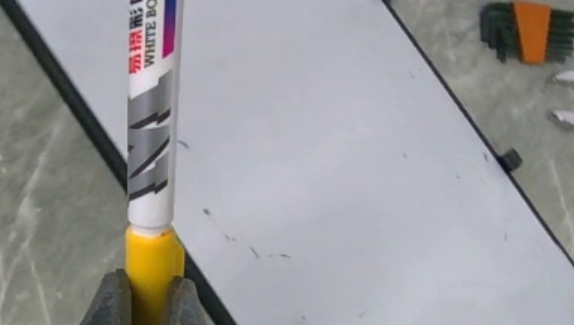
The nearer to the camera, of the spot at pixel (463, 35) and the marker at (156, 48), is the marker at (156, 48).
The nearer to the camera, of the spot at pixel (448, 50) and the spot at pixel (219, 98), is the spot at pixel (219, 98).
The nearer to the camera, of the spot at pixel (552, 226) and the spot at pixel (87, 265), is the spot at pixel (87, 265).
